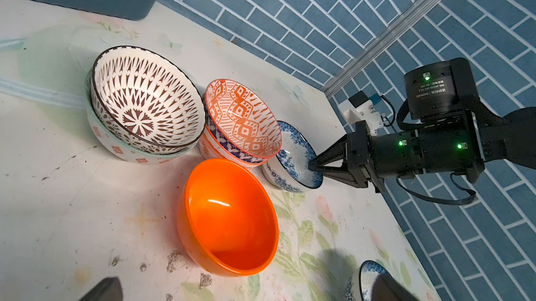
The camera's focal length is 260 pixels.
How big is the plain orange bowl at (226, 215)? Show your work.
Physical span ≈ 10.9 cm
Edges: (227, 160), (227, 275)
Span in the image = 275 - 160 = 115 px
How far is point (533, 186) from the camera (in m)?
0.532
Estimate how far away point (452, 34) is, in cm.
68.0
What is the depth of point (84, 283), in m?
0.196
